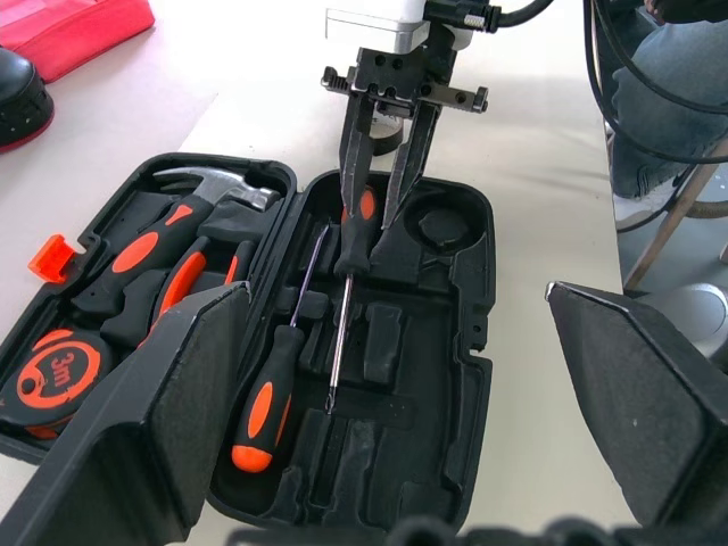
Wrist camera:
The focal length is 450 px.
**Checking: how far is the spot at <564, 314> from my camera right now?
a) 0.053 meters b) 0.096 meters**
b

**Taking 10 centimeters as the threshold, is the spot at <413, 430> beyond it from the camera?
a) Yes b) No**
a

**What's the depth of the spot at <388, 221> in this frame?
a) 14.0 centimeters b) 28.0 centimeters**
b

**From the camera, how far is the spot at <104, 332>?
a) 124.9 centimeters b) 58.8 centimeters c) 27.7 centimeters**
c

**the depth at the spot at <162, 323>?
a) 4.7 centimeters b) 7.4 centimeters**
b

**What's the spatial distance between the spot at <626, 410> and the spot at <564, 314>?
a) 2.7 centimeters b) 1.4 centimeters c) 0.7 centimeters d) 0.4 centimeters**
a

